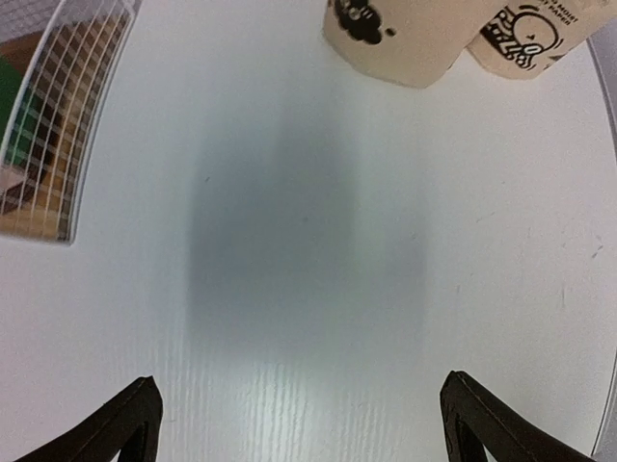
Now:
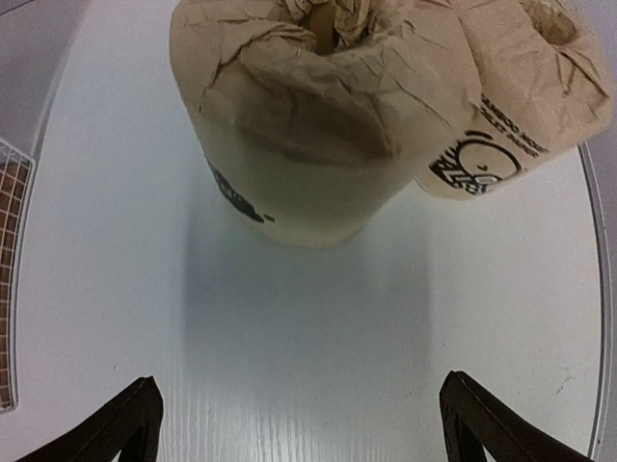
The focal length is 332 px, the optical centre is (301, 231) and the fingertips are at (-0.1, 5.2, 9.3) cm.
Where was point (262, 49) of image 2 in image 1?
out of view
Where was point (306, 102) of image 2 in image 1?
out of view
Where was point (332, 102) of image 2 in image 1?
out of view
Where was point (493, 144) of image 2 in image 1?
[539, 15]
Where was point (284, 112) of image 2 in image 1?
out of view
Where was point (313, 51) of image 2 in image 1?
out of view
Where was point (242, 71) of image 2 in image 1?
out of view
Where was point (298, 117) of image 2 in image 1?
out of view
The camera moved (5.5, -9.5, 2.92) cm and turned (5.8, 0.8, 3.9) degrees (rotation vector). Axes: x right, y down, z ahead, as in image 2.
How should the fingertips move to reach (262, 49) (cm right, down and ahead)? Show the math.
Match in image 1: out of view, so can't triangulate
Depth by eye ≈ 8.5 cm
Right of the camera ≈ -1.1 cm
Down from the camera ≈ -5.2 cm
From the fingertips = (right, down, depth) - fingertips = (-1.1, -5.2, 8.5) - (-0.1, 5.2, 9.3) = (-1.0, -10.4, -0.8) cm
Between the fingers? no
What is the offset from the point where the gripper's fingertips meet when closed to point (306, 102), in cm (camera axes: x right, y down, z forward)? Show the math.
Match in image 1: out of view, so can't triangulate
Depth by eye ≈ 8.3 cm
Right of the camera ≈ 0.1 cm
Down from the camera ≈ -3.4 cm
From the fingertips = (right, down, depth) - fingertips = (0.1, -3.4, 8.3) - (-0.1, 5.2, 9.3) = (0.2, -8.6, -1.0) cm
Between the fingers? no
